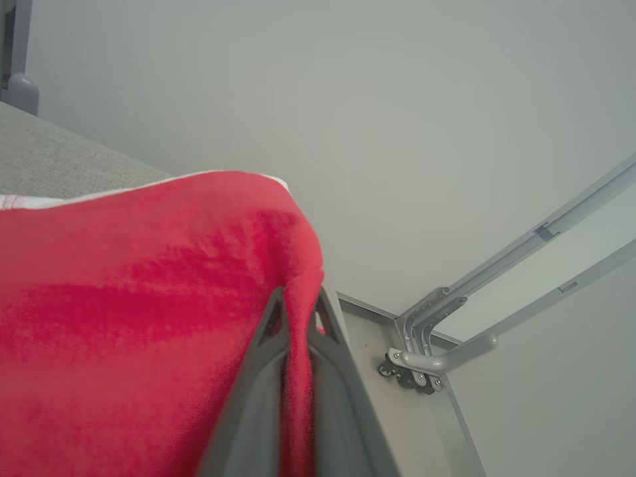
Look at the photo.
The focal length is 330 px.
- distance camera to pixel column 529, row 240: 777 millimetres
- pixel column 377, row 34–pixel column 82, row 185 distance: 434 millimetres
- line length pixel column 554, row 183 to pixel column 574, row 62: 235 millimetres
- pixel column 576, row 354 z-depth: 636 millimetres
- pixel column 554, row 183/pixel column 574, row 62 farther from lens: pixel column 554, row 183
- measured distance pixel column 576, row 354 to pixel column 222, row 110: 782 millimetres
